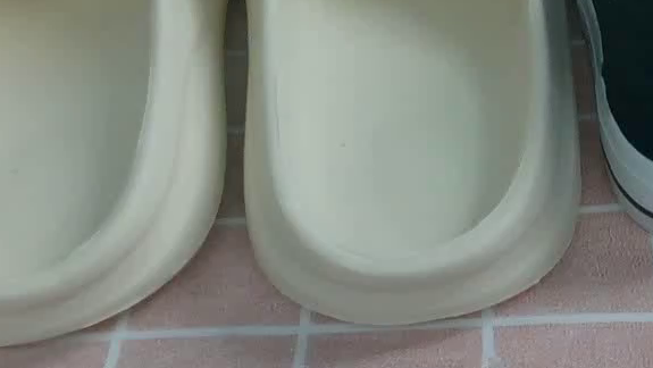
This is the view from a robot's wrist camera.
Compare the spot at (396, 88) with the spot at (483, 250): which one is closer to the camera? the spot at (483, 250)
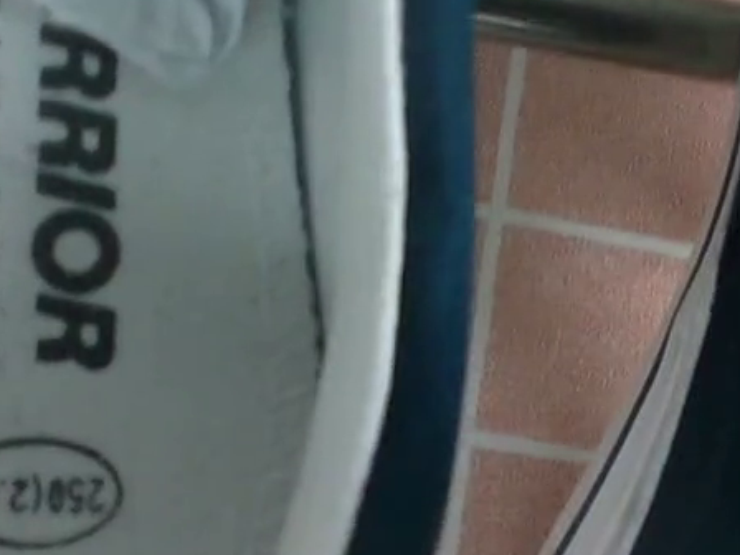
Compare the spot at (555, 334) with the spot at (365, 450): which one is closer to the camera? the spot at (365, 450)
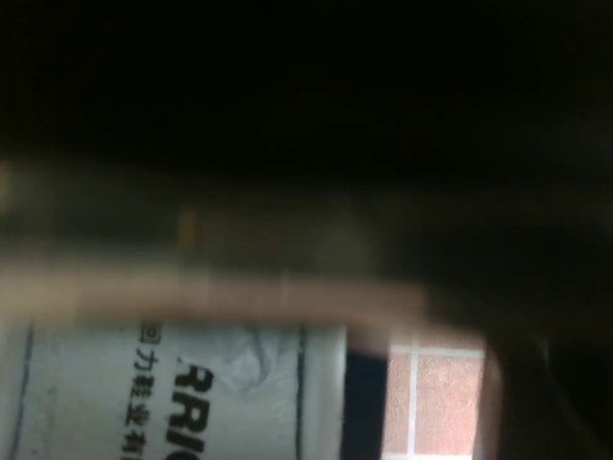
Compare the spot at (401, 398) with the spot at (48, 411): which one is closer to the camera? the spot at (48, 411)
